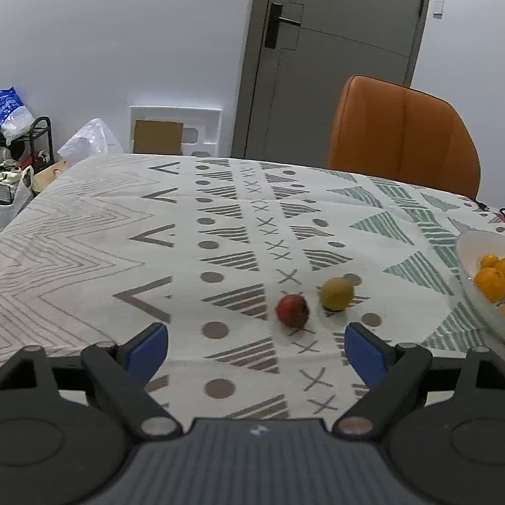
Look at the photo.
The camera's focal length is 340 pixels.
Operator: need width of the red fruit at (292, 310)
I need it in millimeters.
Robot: roughly 23 millimetres
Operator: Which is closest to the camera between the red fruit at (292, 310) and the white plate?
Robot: the red fruit
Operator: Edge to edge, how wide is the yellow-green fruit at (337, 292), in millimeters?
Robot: roughly 27 millimetres
